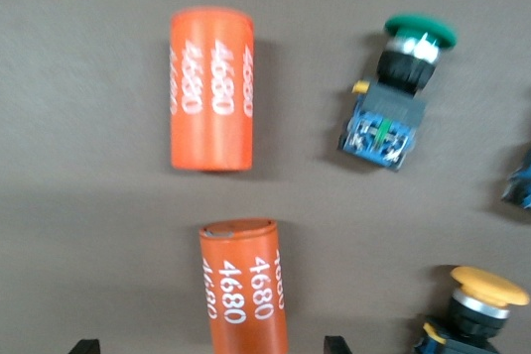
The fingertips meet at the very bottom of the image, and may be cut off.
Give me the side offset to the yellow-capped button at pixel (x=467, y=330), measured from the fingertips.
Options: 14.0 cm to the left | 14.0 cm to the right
14.0 cm to the right
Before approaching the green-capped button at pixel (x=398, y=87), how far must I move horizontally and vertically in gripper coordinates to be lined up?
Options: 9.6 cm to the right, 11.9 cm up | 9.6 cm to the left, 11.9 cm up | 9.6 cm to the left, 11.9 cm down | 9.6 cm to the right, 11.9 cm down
9.6 cm to the right, 11.9 cm up
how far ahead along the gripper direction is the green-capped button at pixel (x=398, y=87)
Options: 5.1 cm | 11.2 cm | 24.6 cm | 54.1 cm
5.1 cm
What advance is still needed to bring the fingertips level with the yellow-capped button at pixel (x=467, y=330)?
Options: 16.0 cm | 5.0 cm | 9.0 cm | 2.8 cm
5.0 cm
